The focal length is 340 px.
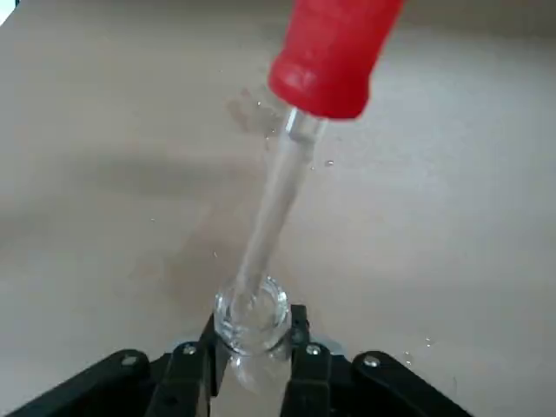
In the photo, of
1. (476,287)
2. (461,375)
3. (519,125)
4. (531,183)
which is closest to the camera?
(461,375)

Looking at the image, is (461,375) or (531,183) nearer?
(461,375)

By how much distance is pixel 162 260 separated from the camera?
293mm

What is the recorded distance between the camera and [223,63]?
402mm

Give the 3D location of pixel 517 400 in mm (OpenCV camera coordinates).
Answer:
(175, 139, 247)

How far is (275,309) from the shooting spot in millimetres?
130

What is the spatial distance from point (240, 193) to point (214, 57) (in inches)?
7.60

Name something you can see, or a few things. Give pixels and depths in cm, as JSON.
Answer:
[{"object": "vial", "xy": [253, 317], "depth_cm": 12.9}]

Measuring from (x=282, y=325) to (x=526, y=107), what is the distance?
0.40 meters

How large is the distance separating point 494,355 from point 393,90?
0.28m

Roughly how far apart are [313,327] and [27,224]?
0.27 meters

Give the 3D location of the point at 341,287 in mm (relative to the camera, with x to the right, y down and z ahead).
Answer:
(52, 62, 284)

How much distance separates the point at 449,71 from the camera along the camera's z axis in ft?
1.31

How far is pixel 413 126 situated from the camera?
36.1 cm

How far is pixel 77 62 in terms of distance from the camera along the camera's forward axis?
1.317 feet

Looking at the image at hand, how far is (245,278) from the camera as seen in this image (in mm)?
121

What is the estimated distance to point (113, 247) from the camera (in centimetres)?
29.8

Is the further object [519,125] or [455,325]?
[519,125]
